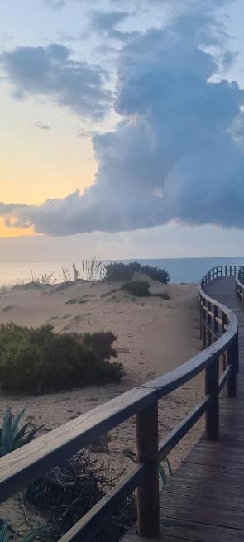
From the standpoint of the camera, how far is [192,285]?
1879 inches

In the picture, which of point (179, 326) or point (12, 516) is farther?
point (179, 326)

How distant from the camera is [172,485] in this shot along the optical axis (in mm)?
4374

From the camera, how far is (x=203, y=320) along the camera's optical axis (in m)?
17.6

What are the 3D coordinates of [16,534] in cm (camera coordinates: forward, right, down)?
(411, -83, 207)

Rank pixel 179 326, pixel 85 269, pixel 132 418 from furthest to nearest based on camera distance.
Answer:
pixel 85 269
pixel 179 326
pixel 132 418

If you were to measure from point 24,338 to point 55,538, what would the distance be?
1020cm

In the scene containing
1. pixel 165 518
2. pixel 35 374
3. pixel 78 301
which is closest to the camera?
pixel 165 518

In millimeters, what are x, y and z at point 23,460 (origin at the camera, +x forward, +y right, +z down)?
(2001, -374, 720)

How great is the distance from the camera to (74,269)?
134 ft

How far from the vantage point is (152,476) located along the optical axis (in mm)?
3364

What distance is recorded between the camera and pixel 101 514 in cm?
272

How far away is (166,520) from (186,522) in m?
0.14

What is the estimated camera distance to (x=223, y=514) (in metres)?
3.78

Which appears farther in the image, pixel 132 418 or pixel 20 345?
pixel 20 345

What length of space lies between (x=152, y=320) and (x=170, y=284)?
24.6 metres

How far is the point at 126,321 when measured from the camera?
22.6 meters

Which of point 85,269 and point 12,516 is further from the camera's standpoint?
point 85,269

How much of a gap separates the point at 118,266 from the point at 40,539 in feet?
114

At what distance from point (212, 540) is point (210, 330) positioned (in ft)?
37.0

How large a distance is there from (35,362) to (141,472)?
9.25 metres

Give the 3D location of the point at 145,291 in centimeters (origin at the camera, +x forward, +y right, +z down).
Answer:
(3072, 131, 120)

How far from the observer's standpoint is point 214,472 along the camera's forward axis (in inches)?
184
